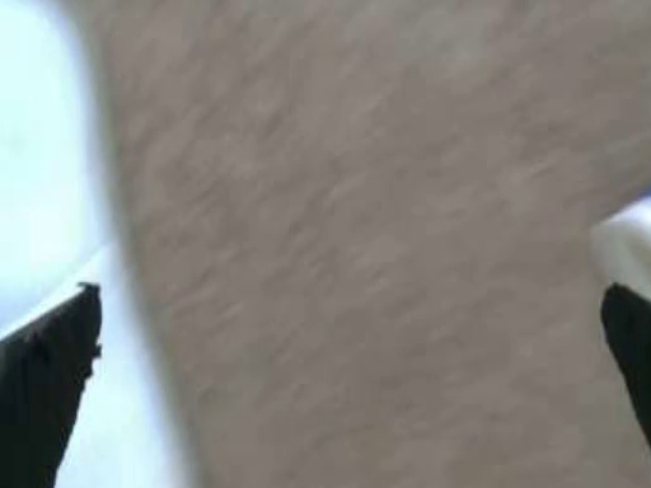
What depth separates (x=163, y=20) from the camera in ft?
1.00

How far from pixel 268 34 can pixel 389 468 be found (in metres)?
0.17

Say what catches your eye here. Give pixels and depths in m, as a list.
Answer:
- white slipper (103,465): 0.224 m

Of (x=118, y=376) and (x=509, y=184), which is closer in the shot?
(x=118, y=376)

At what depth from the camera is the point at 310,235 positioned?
0.913 ft

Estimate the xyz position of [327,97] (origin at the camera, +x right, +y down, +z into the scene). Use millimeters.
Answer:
(0, -53, 303)

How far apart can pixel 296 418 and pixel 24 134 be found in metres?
0.15

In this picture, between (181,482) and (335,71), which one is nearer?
(181,482)

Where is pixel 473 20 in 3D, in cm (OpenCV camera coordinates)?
(7.6, -8.6, 32.8)

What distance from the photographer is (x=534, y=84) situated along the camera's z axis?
1.050 feet

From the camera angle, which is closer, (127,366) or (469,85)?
(127,366)

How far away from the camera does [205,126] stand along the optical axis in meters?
0.29

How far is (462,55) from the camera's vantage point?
32.0 cm

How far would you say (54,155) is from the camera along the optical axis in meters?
0.26

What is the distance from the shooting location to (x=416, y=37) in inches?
12.61

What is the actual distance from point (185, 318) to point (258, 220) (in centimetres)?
4.7

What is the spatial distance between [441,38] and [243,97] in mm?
105

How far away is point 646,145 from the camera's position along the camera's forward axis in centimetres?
31.7
